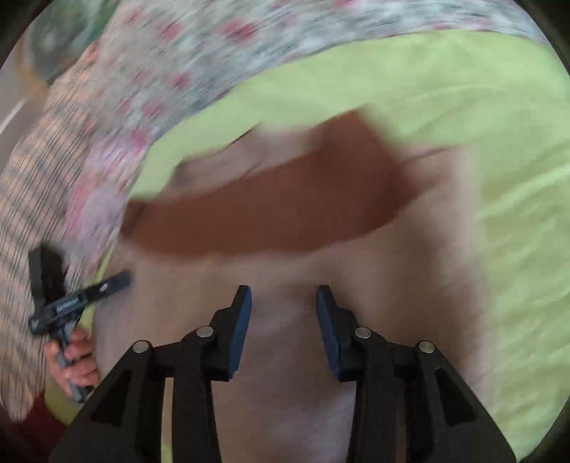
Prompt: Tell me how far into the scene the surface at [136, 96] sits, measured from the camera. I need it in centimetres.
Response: 29.6 centimetres.

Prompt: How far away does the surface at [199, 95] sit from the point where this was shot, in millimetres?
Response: It's 319 millimetres away.

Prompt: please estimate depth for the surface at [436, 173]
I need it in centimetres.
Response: Maybe 12.6 centimetres.

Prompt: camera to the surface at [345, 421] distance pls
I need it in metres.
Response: The camera is 0.093 metres from the surface at [345, 421].

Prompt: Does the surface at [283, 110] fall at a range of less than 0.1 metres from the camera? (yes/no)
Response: no

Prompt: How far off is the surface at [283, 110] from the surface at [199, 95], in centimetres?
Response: About 20.2 centimetres.

